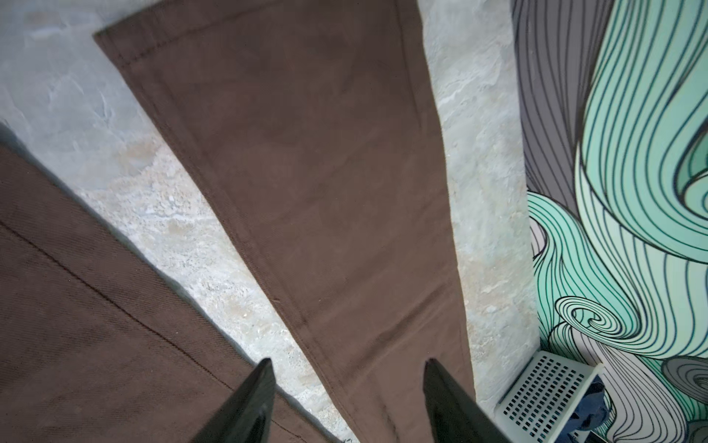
The estimated depth of pixel (626, 33) from the camera is 9 in.
The distance from the camera to the trousers at pixel (306, 172) is 8 in.
Pixel (603, 269) and the trousers at pixel (306, 172) are 20 in apart.
By my estimate, pixel (576, 157) is 13 in from the camera.
Seen from the camera, pixel (342, 201) lies at a depth of 9 in.
Measured point to point, pixel (256, 21) and pixel (576, 157) are 16 in apart.
Looking through the camera, pixel (156, 24) is about 5 in away.
